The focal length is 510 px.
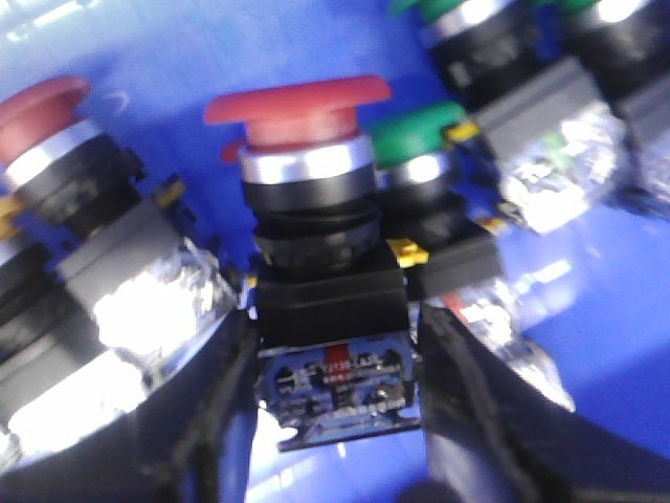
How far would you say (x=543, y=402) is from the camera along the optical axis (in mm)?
82

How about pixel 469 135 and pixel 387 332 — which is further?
pixel 469 135

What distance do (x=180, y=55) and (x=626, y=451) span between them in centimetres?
14.7

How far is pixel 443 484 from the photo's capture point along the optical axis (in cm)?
10.4

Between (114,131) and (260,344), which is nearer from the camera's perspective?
(260,344)

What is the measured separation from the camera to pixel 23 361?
138mm

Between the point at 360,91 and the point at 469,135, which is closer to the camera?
the point at 360,91

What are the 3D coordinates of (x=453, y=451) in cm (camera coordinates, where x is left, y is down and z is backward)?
(-2.2, 4.1, -9.6)

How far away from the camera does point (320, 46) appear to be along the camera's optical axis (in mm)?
160

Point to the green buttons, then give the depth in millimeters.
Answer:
[412, 130], 137 millimeters

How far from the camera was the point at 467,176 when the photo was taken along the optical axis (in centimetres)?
17.0

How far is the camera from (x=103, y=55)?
154mm

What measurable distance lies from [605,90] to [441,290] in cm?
7.4

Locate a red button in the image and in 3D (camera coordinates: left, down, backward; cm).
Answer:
[303, 115], at (0.6, -2.2, -10.0)

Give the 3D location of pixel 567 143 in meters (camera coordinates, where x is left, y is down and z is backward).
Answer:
(-0.064, -0.024, -0.143)

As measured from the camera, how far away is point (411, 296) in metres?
0.147

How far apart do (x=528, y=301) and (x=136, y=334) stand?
0.129 meters

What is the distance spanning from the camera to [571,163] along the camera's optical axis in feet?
0.475
